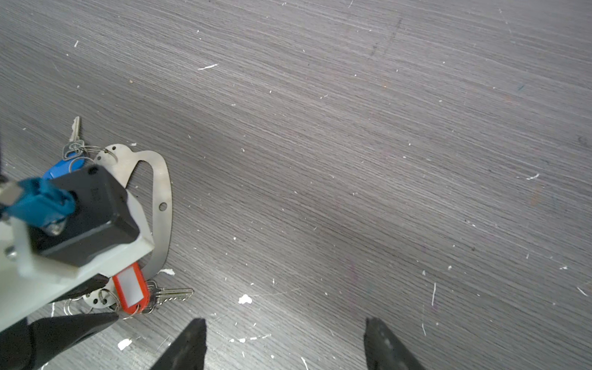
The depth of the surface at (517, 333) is 19.1 centimetres.
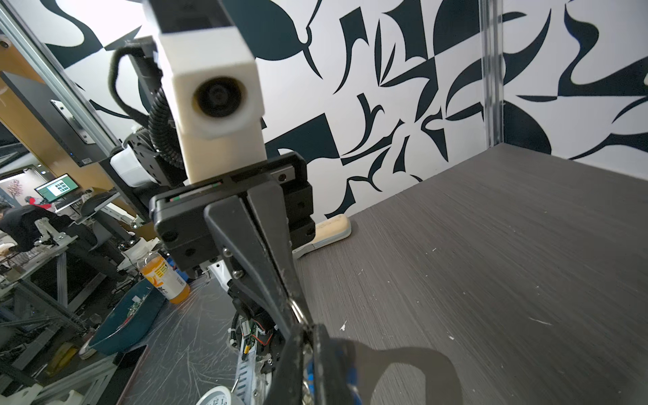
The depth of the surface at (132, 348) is 63.6 centimetres.
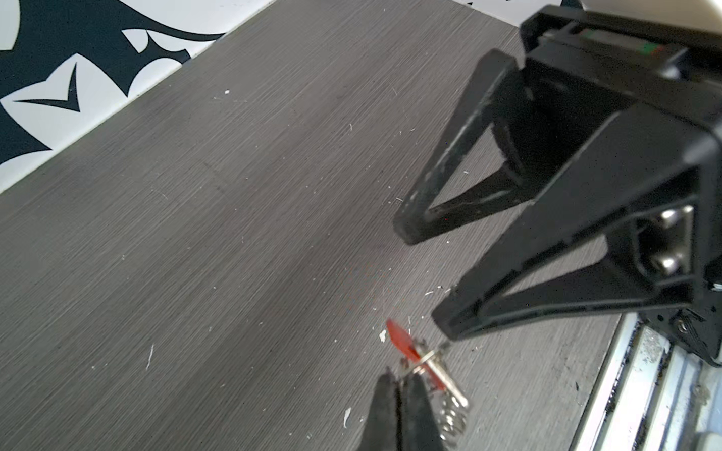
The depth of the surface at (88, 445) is 36.0 centimetres.
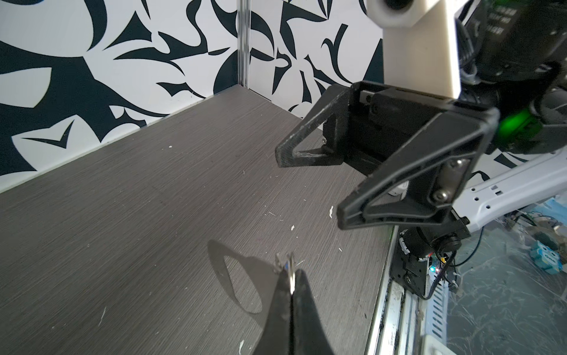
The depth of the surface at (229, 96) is 76.2 centimetres.
